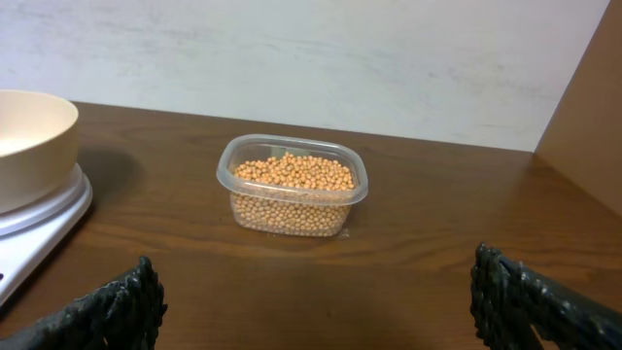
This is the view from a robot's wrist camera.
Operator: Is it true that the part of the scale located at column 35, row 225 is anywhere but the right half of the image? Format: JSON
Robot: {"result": "yes"}
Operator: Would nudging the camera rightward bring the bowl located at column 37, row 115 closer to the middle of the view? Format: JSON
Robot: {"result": "no"}
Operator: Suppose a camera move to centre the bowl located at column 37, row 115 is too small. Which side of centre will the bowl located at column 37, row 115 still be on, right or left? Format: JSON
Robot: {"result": "left"}
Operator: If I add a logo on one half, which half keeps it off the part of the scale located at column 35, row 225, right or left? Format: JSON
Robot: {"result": "right"}
